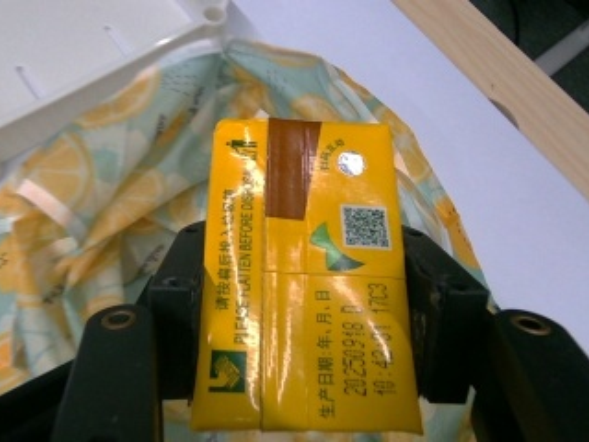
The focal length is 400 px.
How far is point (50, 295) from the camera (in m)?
0.171
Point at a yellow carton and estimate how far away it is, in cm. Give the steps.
Position in the image: (277, 264)
Edges: (207, 274), (404, 276)
Size in the image = sqrt((404 - 207)^2 + (276 - 274)^2) = 197 px
Physical size ≈ 3.7 cm
Distance = focal length * physical size / size in the image = 400 * 3.7 / 197 = 7.5 cm
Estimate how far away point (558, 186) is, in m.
0.290
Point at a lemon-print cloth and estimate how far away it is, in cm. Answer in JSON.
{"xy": [54, 255], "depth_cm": 18.5}
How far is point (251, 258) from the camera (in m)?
0.076
